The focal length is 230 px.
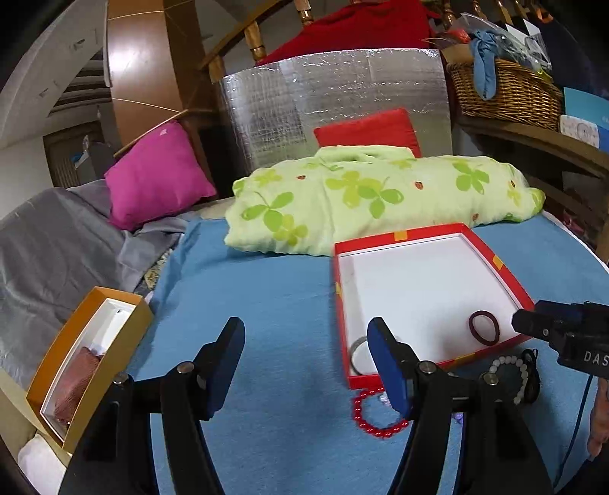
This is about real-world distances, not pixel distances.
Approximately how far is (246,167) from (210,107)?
34.5cm

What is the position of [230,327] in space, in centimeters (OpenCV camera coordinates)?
(-3.5, 3.1, 10.3)

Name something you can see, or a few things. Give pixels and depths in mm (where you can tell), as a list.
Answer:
- red tray (506, 274)
- red bead bracelet (375, 417)
- green clover-print pillow (380, 197): 424 mm
- wicker basket (506, 91)
- dark maroon hair band (485, 327)
- silver bangle (355, 352)

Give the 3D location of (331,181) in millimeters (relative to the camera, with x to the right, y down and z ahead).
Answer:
(57, -165, 460)

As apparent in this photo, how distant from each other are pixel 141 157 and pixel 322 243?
712 mm

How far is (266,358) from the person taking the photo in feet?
0.929

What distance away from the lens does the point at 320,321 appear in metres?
0.319

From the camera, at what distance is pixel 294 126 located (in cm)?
89.2

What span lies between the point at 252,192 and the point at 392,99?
0.771 metres

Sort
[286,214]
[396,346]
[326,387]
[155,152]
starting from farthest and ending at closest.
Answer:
1. [155,152]
2. [286,214]
3. [326,387]
4. [396,346]

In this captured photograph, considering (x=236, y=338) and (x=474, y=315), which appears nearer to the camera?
(x=236, y=338)

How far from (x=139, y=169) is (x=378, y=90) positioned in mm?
972

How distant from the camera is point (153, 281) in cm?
49.5

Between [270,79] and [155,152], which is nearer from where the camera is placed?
[155,152]

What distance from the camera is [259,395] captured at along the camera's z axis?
23.9 centimetres

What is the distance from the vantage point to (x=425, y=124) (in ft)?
2.592

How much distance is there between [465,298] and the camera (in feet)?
0.886

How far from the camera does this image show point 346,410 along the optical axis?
0.668 feet
